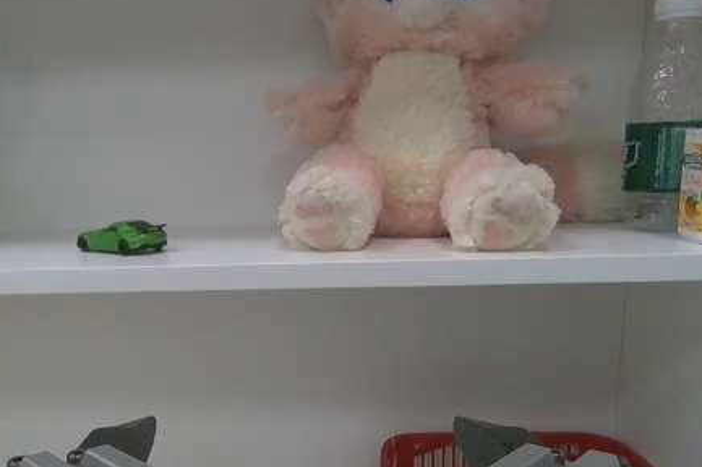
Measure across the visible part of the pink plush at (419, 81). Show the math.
True size ≈ 20.5 cm
Opposite edges: (318, 81), (577, 81)
Size in the image = 577 - 318 = 259 px
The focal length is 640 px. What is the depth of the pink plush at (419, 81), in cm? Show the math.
Distance = focal length · true size / size in the image = 640 · 20.5 / 259 = 50.7 cm
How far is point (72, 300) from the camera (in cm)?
70.3
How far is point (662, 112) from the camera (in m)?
0.479
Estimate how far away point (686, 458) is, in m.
0.541
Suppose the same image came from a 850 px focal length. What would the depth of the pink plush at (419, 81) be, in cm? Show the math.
Distance = focal length · true size / size in the image = 850 · 20.5 / 259 = 67.3 cm
